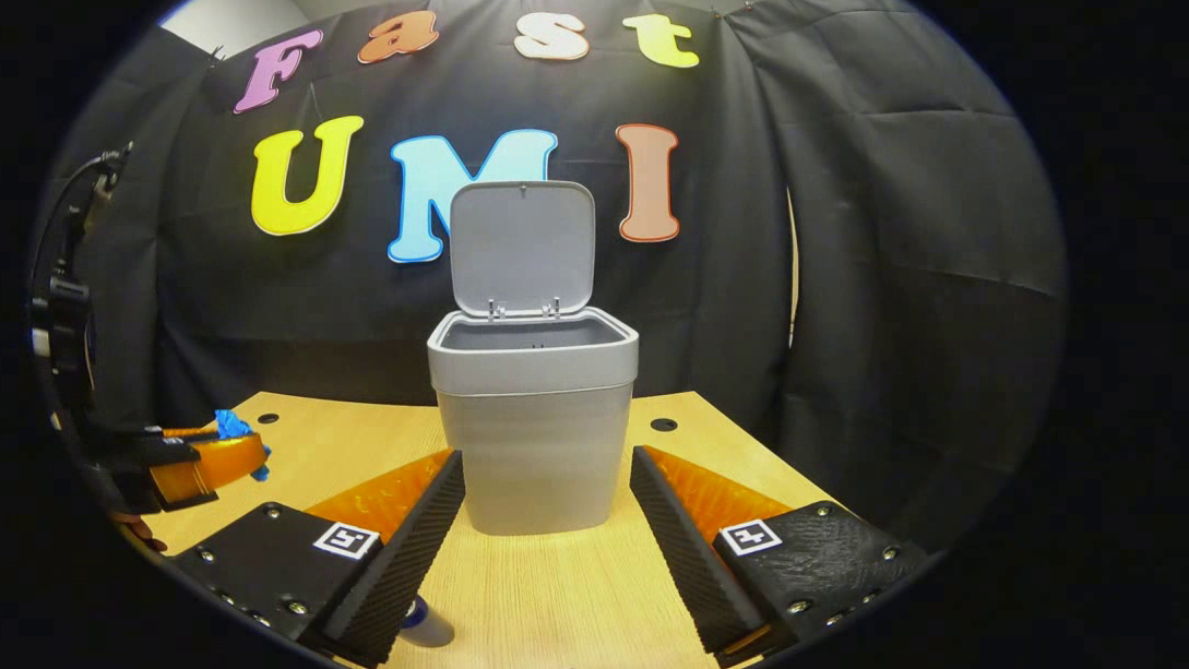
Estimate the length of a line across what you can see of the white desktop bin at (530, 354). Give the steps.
Actual size ≈ 18.6 cm
Edge pixels: (428, 357), (637, 357)
Apparent size = 637 − 428 = 209 px
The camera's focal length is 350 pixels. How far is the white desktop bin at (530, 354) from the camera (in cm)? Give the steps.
Depth = focal length × actual size ÷ apparent size = 350 × 18.6 ÷ 209 = 31.1 cm
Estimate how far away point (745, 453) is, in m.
0.49
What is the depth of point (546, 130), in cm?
62.4
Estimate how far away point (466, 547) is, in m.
0.30
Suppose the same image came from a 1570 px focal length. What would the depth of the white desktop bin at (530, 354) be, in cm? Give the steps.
Depth = focal length × actual size ÷ apparent size = 1570 × 18.6 ÷ 209 = 139.7 cm
